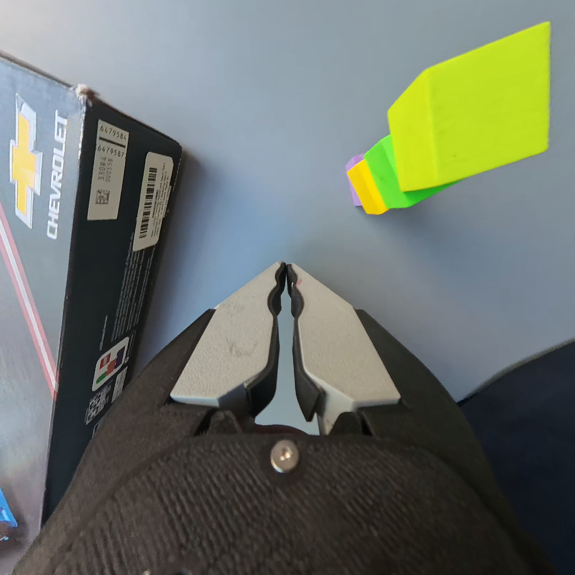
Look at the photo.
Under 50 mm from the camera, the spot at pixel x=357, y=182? no
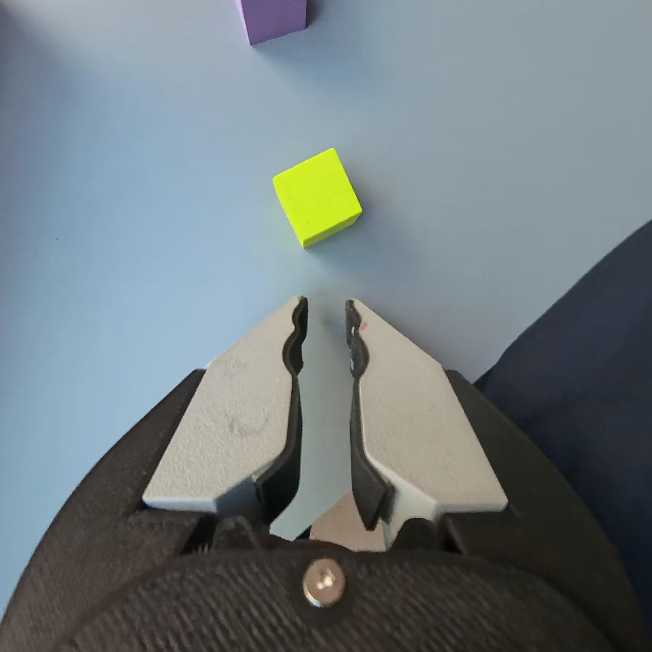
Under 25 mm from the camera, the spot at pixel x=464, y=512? no
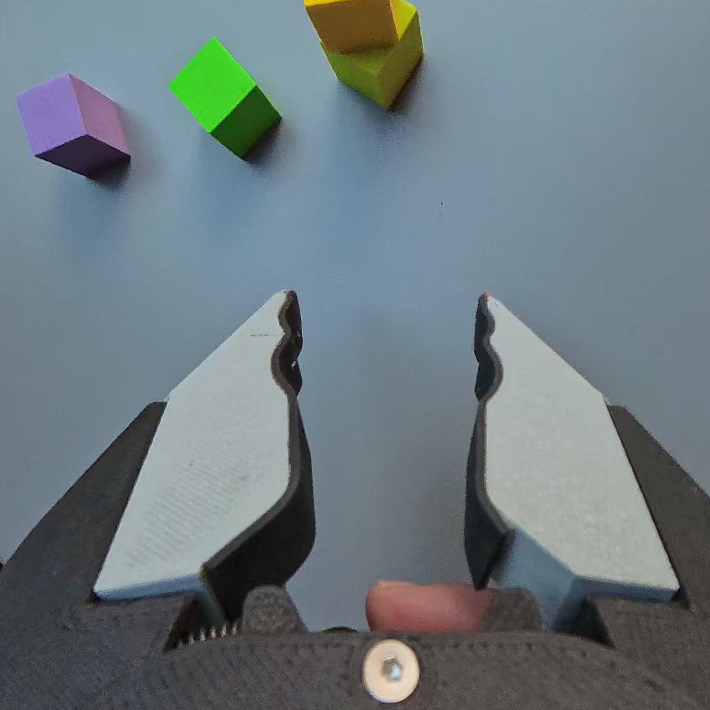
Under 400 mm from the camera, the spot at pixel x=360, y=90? yes
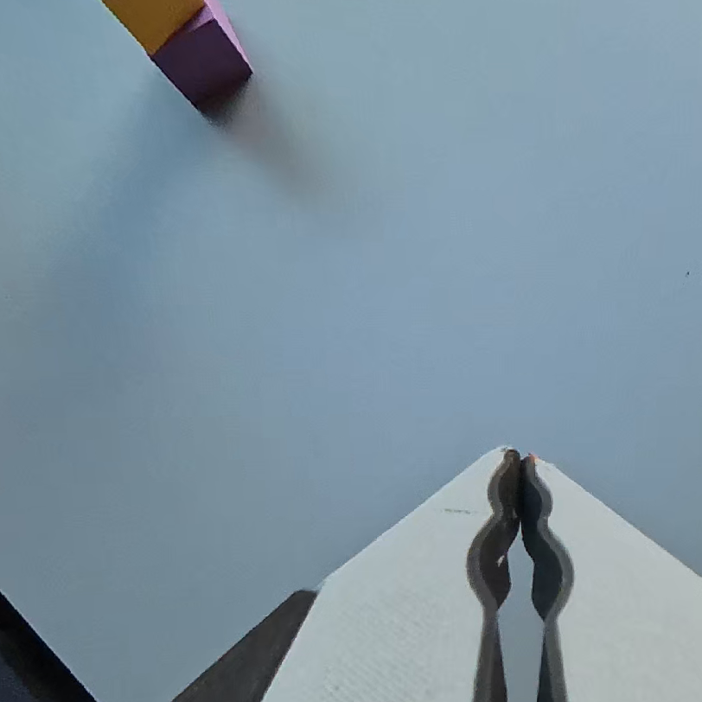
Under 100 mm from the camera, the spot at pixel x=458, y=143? no
